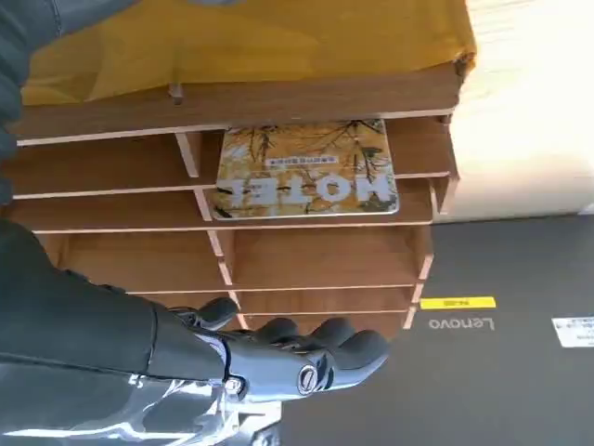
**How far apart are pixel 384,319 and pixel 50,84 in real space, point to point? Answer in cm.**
Around 21.3 centimeters.

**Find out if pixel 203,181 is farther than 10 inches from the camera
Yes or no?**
no

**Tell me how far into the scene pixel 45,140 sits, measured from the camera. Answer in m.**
Approximately 0.145 meters.

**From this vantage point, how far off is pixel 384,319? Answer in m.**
The depth is 0.252 meters.

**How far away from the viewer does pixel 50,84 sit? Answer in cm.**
I'd estimate 14.9 centimeters.

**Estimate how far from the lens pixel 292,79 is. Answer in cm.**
I'd estimate 14.3 centimeters.

